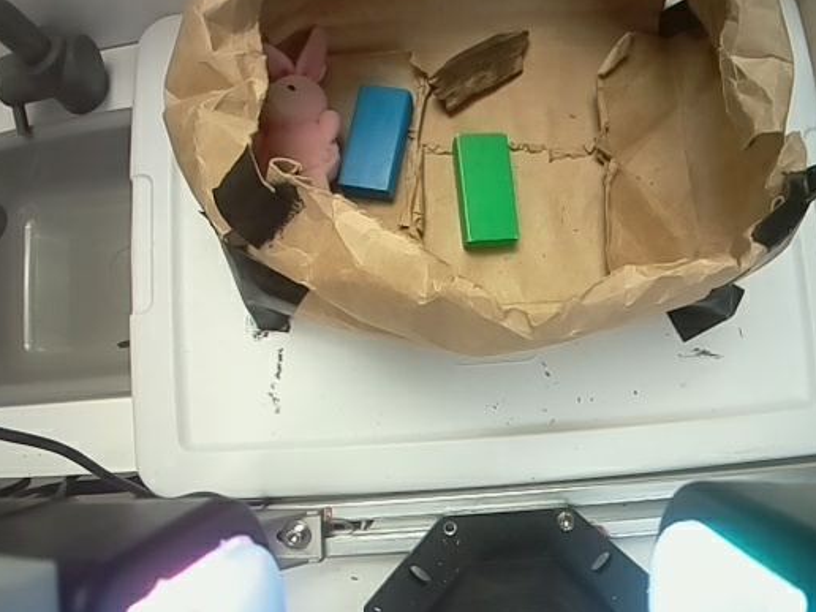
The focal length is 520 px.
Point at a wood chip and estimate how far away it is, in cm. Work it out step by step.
Pixel: (479, 70)
Edge pixels: (471, 47), (496, 89)
Size in pixels = √((496 - 471)² + (89 - 47)²) = 49 px
Physical size ≈ 2.7 cm
Distance from the camera = focal length · physical size / size in pixels = 520 · 2.7 / 49 = 28.7 cm
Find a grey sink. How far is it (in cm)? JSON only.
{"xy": [43, 275], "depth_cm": 31.8}
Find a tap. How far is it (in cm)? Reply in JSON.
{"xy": [37, 64], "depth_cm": 27.9}
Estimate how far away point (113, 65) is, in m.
0.316
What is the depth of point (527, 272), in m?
0.293
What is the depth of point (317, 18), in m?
0.282
